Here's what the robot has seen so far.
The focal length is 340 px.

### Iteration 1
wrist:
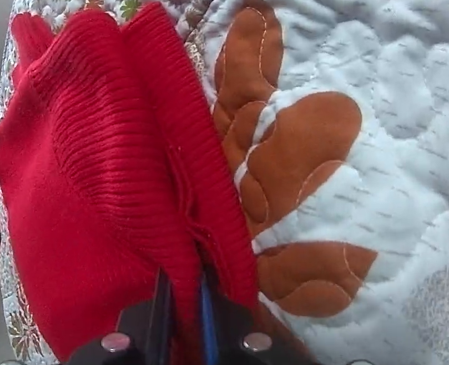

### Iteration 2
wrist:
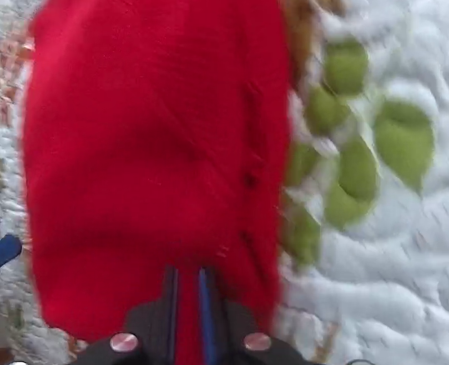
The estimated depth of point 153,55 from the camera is five inches.
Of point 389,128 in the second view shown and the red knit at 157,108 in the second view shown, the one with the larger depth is the red knit at 157,108 in the second view shown.
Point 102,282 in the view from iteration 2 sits six inches from the camera.
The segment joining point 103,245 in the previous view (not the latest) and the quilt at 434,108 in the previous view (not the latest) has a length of five inches.
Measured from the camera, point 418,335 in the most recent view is three inches away.
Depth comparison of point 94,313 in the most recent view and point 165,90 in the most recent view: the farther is point 94,313 in the most recent view.
